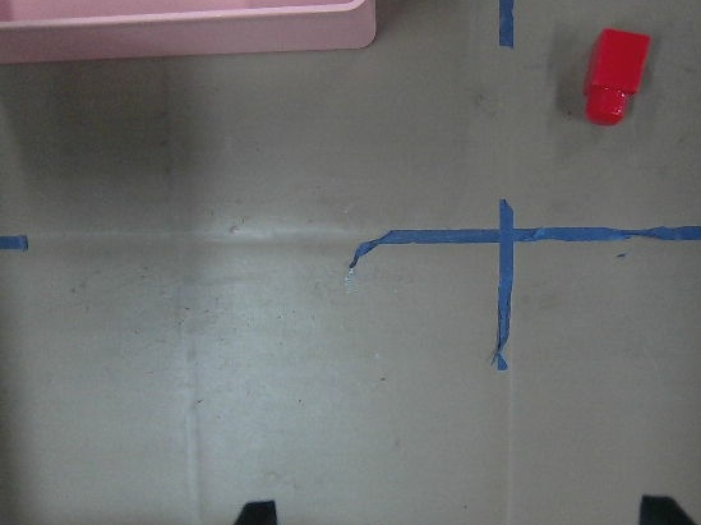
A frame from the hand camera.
> A person stands in front of the camera, facing it. Which of their hands, right or left, is farther from the red block @ (616,73)?
right
> To slide the red block @ (616,73) toward the centre of the photo, which side of it should you push on, right or left?
right
> Suppose the picture is rotated 270 degrees counterclockwise. Is the pink box @ (193,36) then in the bottom or top half?
top
